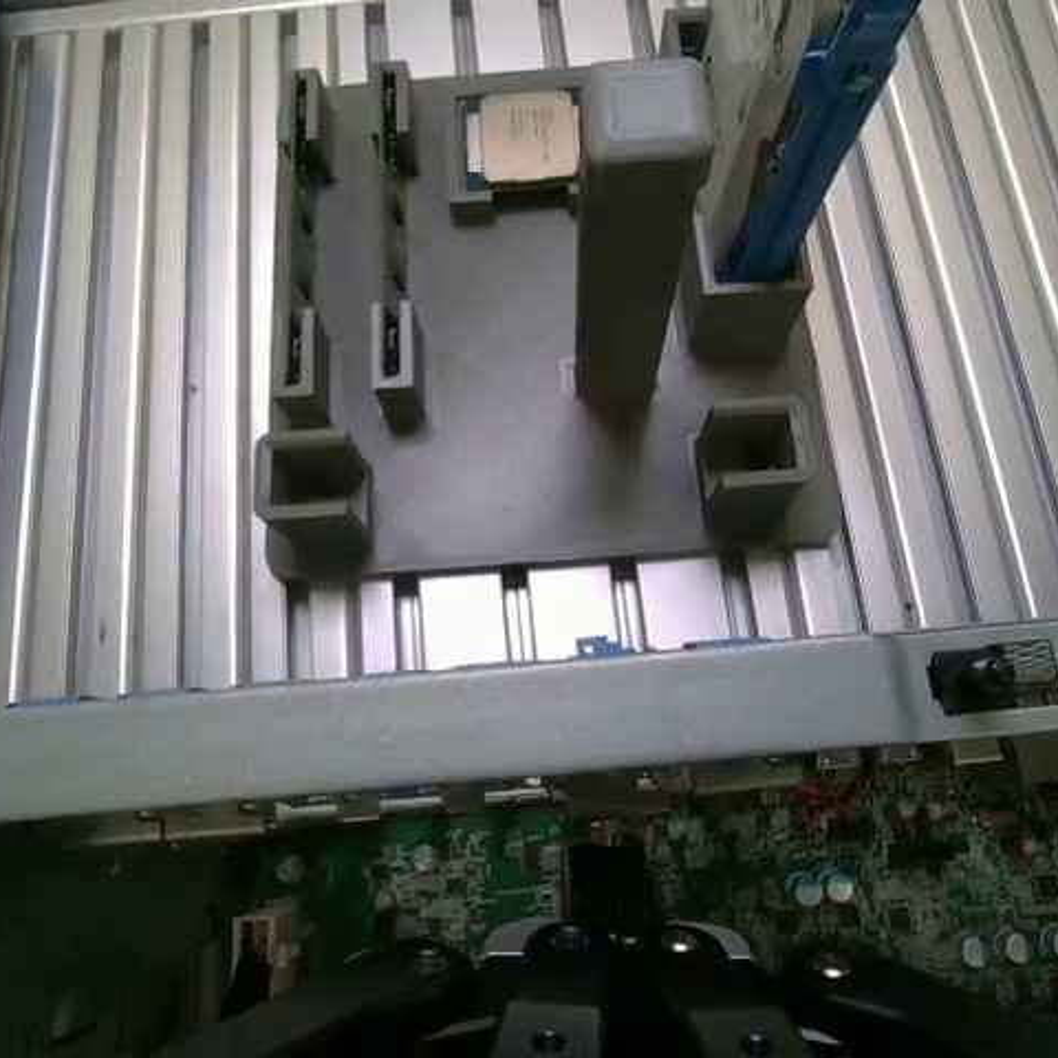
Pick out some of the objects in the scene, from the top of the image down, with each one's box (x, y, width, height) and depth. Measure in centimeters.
blue plastic part: [716, 0, 205, 282], 21.6 cm
CPU processor chip: [467, 90, 113, 95], 34.7 cm

